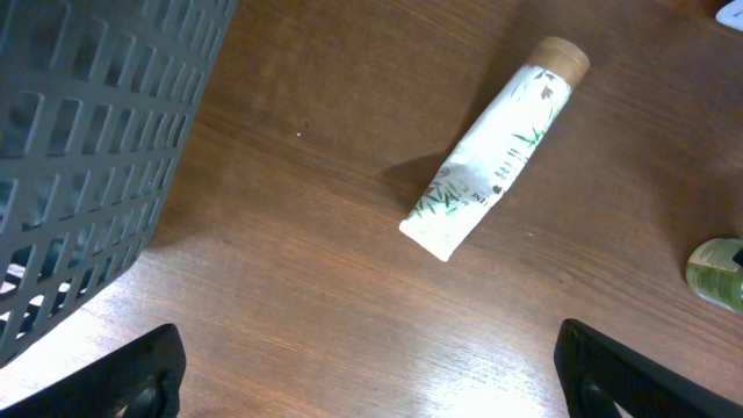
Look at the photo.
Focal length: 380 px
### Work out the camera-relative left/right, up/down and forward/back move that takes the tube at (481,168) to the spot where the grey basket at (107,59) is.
Left 223 mm, up 35 mm, back 157 mm.

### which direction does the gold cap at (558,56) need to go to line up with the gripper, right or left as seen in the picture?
Left.

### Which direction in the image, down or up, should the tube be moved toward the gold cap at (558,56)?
Up.

